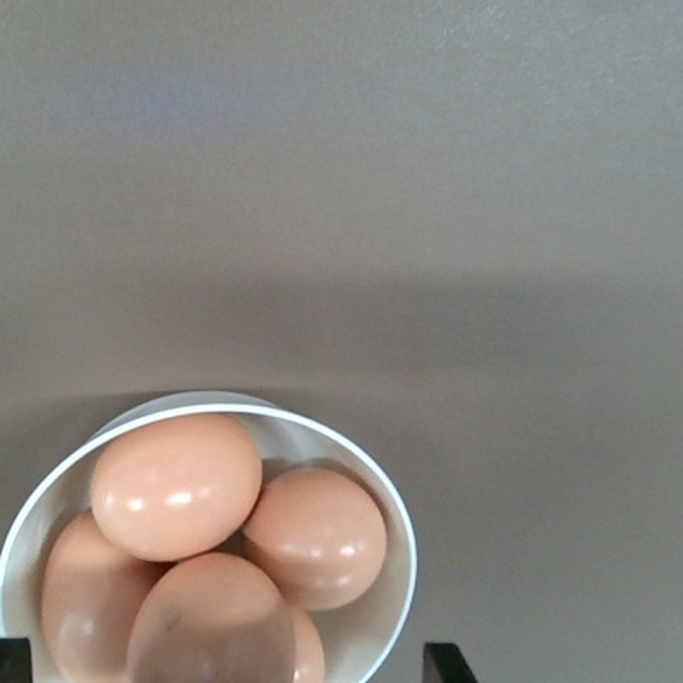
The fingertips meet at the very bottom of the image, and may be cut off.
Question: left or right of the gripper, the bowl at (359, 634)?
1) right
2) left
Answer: 1

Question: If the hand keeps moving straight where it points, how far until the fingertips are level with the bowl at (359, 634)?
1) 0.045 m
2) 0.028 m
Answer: 1

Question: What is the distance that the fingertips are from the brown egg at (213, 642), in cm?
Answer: 0.9 cm

